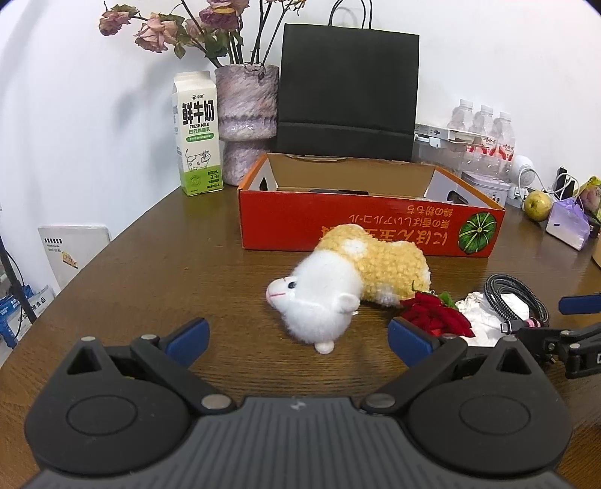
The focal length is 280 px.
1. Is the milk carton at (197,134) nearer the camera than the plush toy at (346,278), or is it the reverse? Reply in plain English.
It looks like the plush toy is nearer.
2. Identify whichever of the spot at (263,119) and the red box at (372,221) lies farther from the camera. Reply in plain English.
My answer is the spot at (263,119).
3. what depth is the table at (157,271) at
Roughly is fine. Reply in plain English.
28 cm or so.
